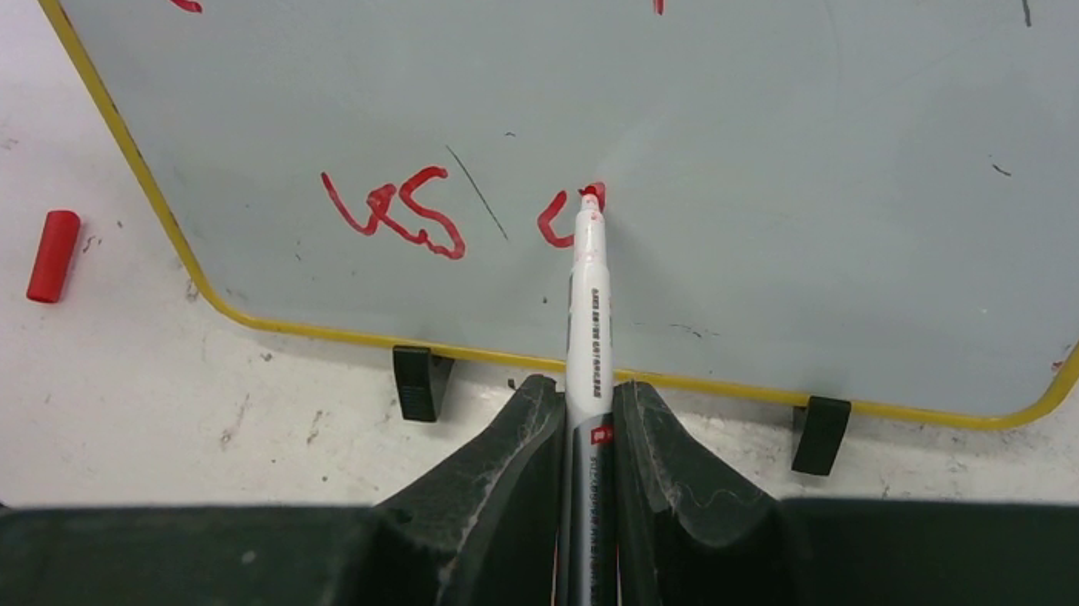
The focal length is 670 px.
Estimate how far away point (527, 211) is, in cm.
19.7
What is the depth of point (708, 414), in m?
0.251
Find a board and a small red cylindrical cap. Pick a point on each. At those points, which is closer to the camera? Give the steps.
Board: at (907, 137), depth ≈ 15.8 cm
Small red cylindrical cap: at (60, 234), depth ≈ 30.1 cm
Depths: 15.8 < 30.1
Closer to the camera: board
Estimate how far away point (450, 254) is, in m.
0.215
